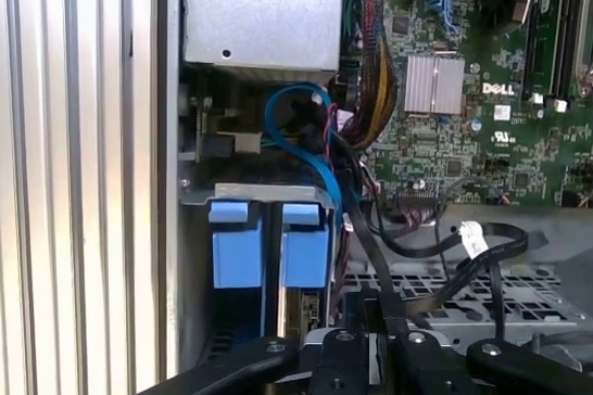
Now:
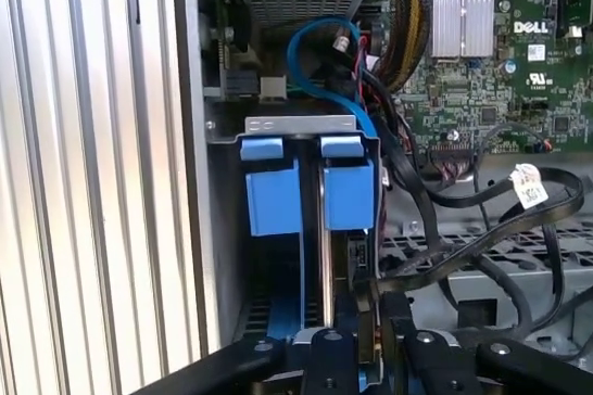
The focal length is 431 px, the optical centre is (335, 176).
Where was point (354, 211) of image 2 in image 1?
[308, 271]
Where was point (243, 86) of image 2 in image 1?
[218, 150]
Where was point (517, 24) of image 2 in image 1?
[486, 85]
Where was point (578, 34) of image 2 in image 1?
[539, 100]
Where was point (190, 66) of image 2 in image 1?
[167, 135]
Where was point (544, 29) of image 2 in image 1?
[510, 92]
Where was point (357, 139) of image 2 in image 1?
[315, 208]
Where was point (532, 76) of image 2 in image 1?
[497, 134]
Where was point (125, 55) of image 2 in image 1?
[115, 86]
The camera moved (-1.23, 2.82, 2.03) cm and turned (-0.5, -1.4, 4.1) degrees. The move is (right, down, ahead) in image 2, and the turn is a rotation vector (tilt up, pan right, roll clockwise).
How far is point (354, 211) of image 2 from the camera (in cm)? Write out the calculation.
Same point in image 1: (308, 271)
Lens distortion: small
Without the rotation = (308, 271) rotated by (0.5, 1.4, -4.1) degrees = (325, 268)
Disparity in y = 268 - 211 = 57 px
Pixels from centre = 268 - 176 = 92 px
Depth = (focal length · move down - pixels from centre · move ahead) / disparity = (431 · 2.82 - 92 · 2.03) / 57 = (1215.42 - 186.76) / 57 = 1028.66 / 57 = 18.0 cm
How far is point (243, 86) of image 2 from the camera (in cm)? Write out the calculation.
Same point in image 1: (218, 150)
Lens distortion: small
Without the rotation = (218, 150) rotated by (0.5, 1.4, -4.1) degrees = (227, 154)
Disparity in y = 154 - 86 = 68 px
Pixels from centre = 154 - 176 = -22 px
Depth = (focal length · move down - pixels from centre · move ahead) / disparity = (431 · 2.82 - (-22) · 2.03) / 68 = (1215.42 - (-44.66)) / 68 = 1260.08 / 68 = 18.5 cm
